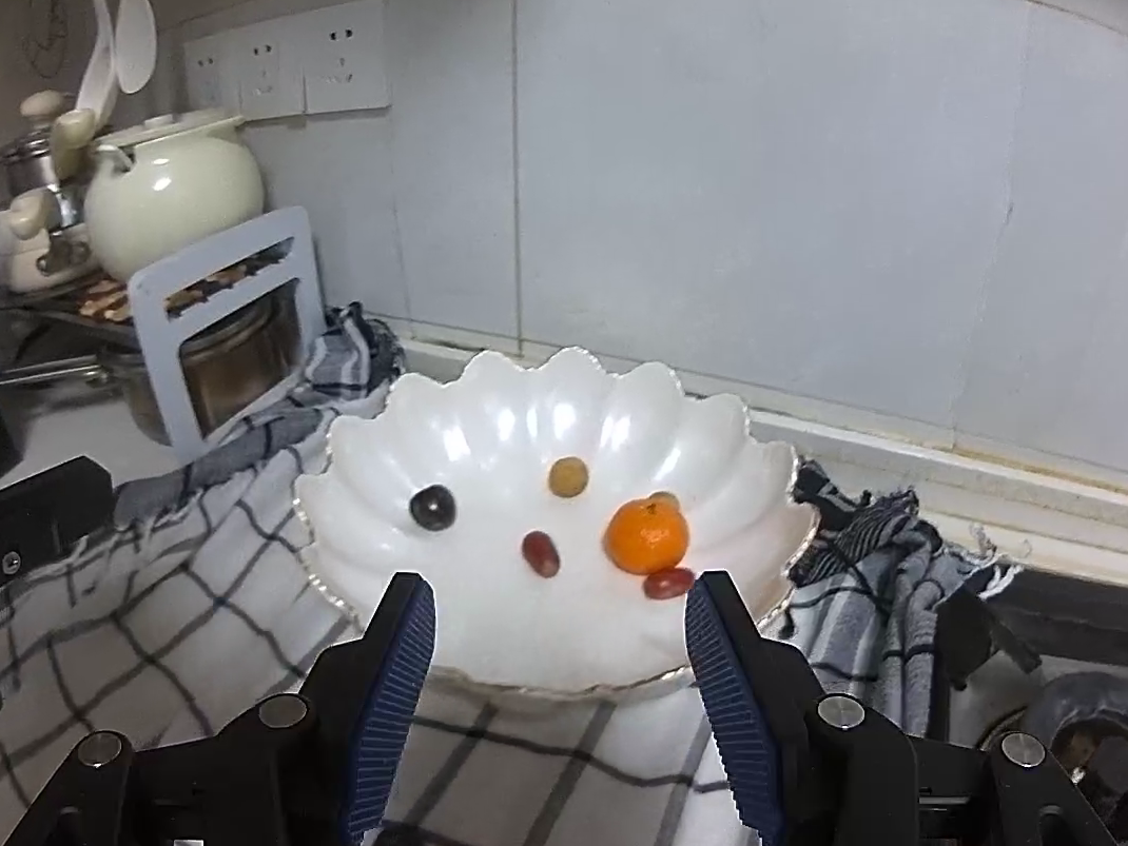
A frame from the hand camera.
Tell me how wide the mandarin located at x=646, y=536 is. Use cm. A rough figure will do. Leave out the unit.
5
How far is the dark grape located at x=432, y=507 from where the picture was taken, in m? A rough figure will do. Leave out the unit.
0.39
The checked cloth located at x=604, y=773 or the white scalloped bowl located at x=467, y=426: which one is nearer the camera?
checked cloth
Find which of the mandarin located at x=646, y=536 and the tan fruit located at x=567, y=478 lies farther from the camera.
tan fruit
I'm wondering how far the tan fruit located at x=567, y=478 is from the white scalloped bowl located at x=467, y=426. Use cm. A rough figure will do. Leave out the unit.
8
